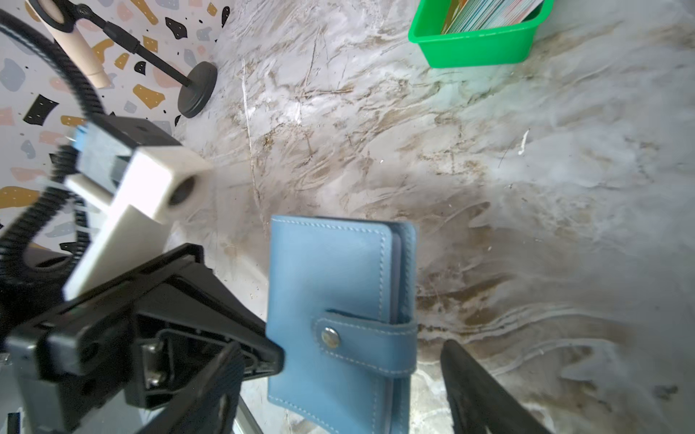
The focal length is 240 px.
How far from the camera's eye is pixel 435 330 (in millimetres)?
175

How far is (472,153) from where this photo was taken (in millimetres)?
194

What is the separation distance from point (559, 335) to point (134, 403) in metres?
0.244

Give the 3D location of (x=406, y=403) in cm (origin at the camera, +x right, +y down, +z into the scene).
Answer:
(2.9, 8.0, 11.0)

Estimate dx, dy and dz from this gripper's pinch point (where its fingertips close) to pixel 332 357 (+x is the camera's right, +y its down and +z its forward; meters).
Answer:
(-0.006, 0.014, 0.023)

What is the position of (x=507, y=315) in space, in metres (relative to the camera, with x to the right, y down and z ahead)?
(0.106, 0.060, 0.157)

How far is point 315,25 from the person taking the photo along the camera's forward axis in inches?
13.89

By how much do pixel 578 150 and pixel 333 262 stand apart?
0.176m

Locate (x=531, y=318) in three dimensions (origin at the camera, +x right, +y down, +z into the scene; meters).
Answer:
(0.117, 0.059, 0.150)

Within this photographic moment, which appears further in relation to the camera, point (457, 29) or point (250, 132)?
point (250, 132)

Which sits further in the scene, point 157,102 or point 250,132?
point 157,102

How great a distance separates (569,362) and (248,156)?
378mm

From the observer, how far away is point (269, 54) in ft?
1.310

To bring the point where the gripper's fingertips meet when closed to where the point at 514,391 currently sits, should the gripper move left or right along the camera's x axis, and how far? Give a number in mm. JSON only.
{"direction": "right", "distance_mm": 103}

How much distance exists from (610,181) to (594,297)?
6.6cm

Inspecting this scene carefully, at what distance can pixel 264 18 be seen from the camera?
0.441 metres

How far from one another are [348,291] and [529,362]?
0.406 ft

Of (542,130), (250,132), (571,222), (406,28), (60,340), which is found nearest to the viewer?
(60,340)

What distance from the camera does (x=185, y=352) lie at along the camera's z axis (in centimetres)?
14.4

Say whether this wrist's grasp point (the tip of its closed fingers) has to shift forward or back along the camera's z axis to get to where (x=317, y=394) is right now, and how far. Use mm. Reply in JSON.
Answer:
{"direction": "forward", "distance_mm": 31}

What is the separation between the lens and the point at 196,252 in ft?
0.611

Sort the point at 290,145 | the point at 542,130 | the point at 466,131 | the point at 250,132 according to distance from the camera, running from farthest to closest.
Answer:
the point at 250,132, the point at 290,145, the point at 466,131, the point at 542,130

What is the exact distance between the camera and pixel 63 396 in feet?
0.351

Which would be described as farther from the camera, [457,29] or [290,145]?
[290,145]

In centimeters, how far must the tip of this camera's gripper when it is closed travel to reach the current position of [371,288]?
2.7

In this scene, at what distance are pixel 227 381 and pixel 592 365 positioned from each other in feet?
0.604

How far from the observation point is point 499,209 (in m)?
0.174
